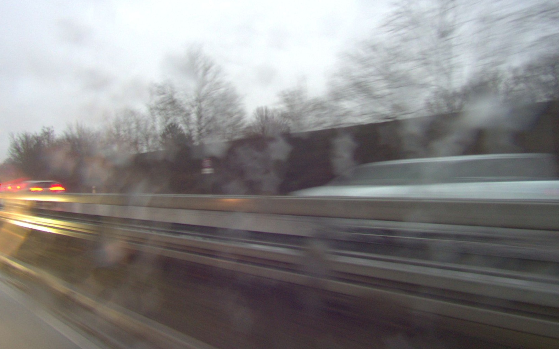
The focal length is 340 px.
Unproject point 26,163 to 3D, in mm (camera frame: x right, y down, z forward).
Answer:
(-51851, -2200, 66954)

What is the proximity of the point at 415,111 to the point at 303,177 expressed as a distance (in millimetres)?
8294

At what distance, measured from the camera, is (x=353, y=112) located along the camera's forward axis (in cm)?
2155

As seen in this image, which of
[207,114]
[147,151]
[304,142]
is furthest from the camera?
[147,151]

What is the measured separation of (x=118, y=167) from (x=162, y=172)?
1036 cm

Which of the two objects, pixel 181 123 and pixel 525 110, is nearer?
pixel 525 110

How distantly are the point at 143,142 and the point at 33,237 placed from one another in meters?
36.7

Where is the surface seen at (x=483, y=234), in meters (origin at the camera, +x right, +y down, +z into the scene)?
(1.48, 0.43, 2.60)

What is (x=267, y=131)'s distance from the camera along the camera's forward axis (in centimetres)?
2796

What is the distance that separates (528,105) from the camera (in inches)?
776

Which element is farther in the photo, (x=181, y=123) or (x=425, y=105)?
(x=181, y=123)

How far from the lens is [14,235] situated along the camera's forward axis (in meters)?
9.09

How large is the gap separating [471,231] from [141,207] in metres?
4.29

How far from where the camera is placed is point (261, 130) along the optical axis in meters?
27.1

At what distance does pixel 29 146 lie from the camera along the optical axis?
74.1 m

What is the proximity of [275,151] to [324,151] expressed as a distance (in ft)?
12.1

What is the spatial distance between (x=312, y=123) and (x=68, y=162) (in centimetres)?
4108

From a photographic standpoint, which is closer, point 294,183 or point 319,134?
point 294,183

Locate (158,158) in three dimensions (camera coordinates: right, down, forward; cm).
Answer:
(-1474, -184, 4068)

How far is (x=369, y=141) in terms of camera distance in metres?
21.1

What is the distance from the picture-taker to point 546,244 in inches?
95.4

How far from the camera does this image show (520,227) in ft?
8.23

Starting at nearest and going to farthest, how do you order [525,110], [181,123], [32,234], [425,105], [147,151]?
1. [32,234]
2. [525,110]
3. [425,105]
4. [181,123]
5. [147,151]
